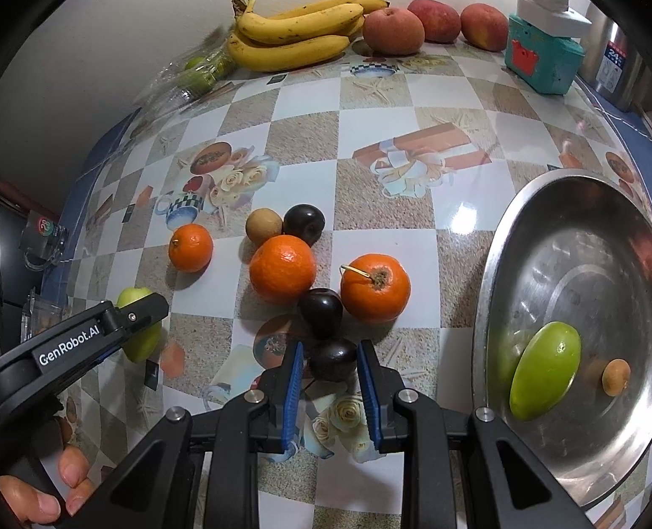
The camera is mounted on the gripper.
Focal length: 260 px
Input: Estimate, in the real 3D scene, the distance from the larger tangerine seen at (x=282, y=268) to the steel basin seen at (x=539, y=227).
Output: 0.162m
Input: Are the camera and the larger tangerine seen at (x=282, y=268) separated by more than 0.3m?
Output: no
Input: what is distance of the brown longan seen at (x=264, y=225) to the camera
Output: 0.159m
